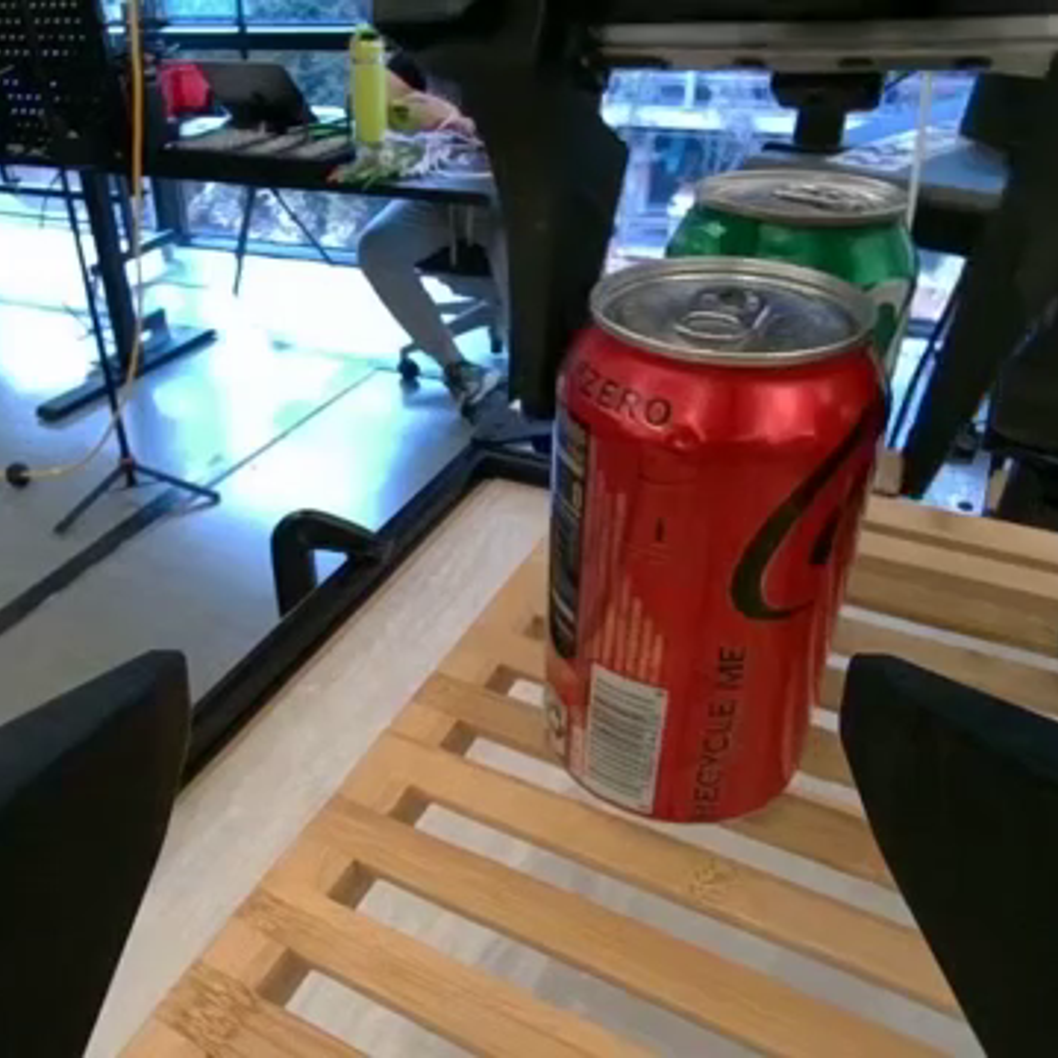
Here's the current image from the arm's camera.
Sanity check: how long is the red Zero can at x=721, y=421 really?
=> Around 12.7cm.
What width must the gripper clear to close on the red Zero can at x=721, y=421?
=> Around 5.9cm.
